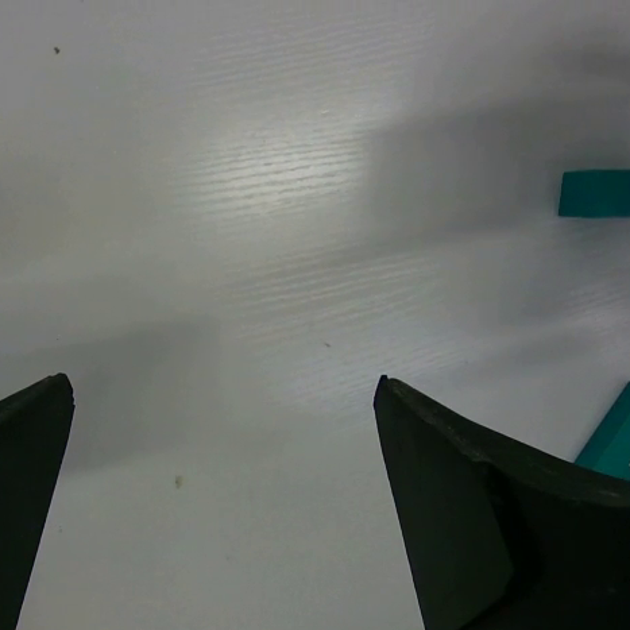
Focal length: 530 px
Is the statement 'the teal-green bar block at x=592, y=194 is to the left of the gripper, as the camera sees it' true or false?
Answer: False.
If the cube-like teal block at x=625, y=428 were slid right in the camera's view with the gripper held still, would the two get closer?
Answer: No.
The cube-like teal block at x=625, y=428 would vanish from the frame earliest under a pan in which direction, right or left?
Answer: Left.
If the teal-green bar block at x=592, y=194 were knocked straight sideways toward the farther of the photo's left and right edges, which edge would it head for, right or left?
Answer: Left.
